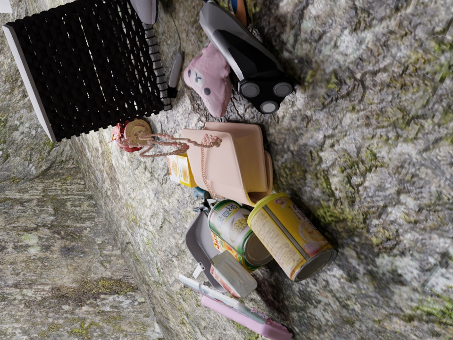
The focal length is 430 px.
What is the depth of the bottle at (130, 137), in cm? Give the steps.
Opposite edges: (111, 133), (151, 133)
True size ≈ 10.5 cm
Size in pixels = 151 - 111 = 40 px
Depth = focal length × true size / size in pixels = 430 × 10.5 / 40 = 112.9 cm
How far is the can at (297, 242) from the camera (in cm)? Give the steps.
Opposite edges: (262, 198), (318, 271)
True size ≈ 11.9 cm
Size in pixels = √((318 - 262)² + (271 - 198)²) = 92 px
Depth = focal length × true size / size in pixels = 430 × 11.9 / 92 = 55.6 cm
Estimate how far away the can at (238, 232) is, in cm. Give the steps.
Opposite edges: (218, 201), (251, 271)
True size ≈ 12.5 cm
Size in pixels = √((251 - 218)² + (271 - 201)²) = 77 px
Depth = focal length × true size / size in pixels = 430 × 12.5 / 77 = 69.8 cm
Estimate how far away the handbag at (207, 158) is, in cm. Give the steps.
Opposite edges: (117, 143), (269, 153)
True size ≈ 22.4 cm
Size in pixels = √((269 - 117)² + (153 - 143)²) = 152 px
Depth = focal length × true size / size in pixels = 430 × 22.4 / 152 = 63.4 cm
